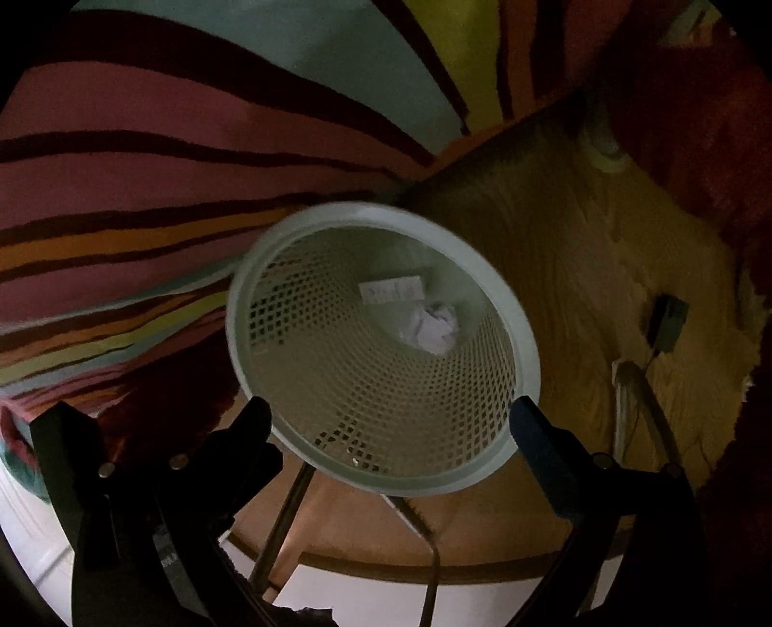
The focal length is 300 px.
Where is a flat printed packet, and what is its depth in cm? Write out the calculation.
Pixel: (391, 290)
Opposite edges: (360, 294), (424, 287)
Size in pixels = sqrt((424 - 360)^2 + (294 - 287)^2) = 64 px
Actual size: about 8.3 cm
Depth = focal length * actual size / size in pixels = 300 * 8.3 / 64 = 38.9 cm
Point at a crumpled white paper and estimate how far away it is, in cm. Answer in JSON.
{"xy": [434, 326], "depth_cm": 35.7}
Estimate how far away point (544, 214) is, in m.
0.317
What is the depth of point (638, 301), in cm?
30.3
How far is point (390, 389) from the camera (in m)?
0.351
